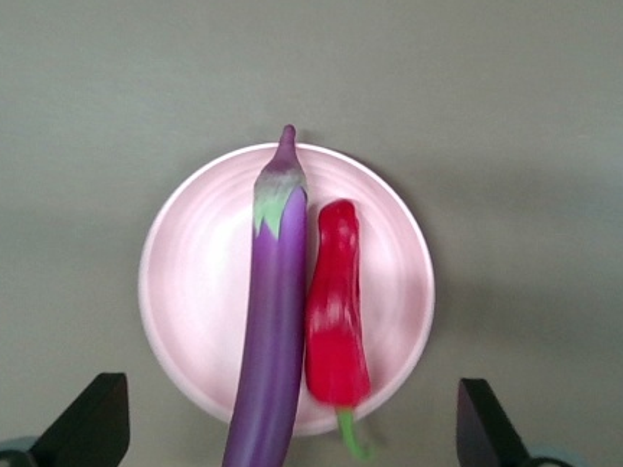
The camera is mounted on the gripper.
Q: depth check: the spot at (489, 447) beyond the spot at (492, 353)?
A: No.
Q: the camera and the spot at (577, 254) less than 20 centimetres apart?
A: No.
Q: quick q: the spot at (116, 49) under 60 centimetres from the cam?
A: Yes.
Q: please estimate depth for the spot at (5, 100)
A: 41.1 centimetres.
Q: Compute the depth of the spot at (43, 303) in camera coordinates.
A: 42.8 centimetres.
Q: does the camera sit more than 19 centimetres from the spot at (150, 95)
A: Yes.
